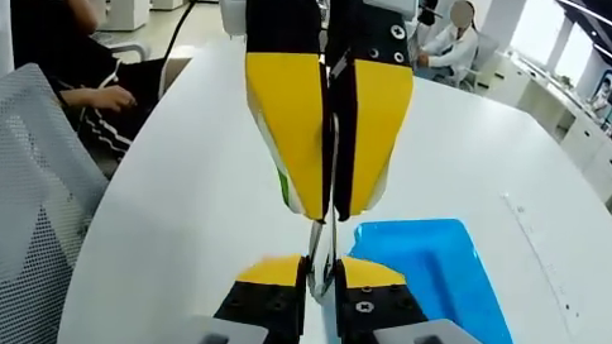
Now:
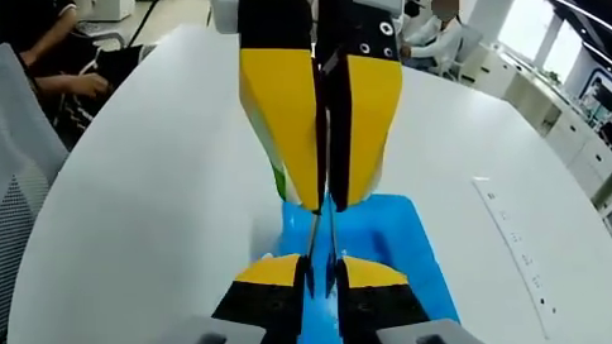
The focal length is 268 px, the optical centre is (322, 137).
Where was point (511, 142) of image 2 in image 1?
[534, 154]
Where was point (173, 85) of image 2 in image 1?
[213, 106]
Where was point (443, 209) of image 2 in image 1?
[481, 226]
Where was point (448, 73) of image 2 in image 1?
[464, 82]
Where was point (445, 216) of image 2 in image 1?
[483, 233]
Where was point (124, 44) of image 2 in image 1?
[145, 57]
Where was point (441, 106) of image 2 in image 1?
[470, 122]
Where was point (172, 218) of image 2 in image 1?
[234, 250]
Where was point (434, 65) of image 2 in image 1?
[451, 74]
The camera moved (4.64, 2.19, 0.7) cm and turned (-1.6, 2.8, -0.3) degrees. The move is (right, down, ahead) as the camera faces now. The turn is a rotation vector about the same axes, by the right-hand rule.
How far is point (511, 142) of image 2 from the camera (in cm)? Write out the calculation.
Same point in image 1: (534, 154)
Lens distortion: too large to triangulate
Depth ≈ 58.7 cm
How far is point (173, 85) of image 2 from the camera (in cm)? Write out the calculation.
Same point in image 1: (213, 106)
Lens distortion: too large to triangulate
Depth ≈ 36.6 cm
